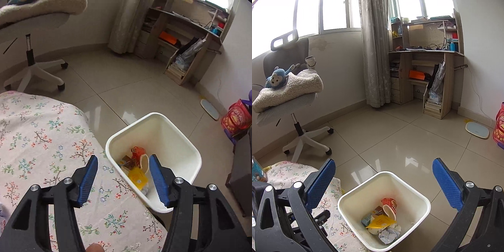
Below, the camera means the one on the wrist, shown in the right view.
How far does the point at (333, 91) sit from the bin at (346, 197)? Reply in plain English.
The distance from the bin at (346, 197) to the point at (333, 91) is 1.27 m.
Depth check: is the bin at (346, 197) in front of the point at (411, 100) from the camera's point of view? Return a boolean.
true
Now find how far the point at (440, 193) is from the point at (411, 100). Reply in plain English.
The real-world distance between the point at (411, 100) and the point at (440, 193) is approximately 1.39 m.
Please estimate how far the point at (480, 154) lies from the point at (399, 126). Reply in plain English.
The 3D distance between the point at (480, 154) and the point at (399, 126) comes to 0.79 m.
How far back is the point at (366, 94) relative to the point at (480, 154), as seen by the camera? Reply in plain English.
The camera's distance to the point at (366, 94) is greater than its distance to the point at (480, 154) by 0.82 m.
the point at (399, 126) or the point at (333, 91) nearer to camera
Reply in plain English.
Measured from the camera, the closer of the point at (399, 126) and the point at (333, 91) is the point at (399, 126).
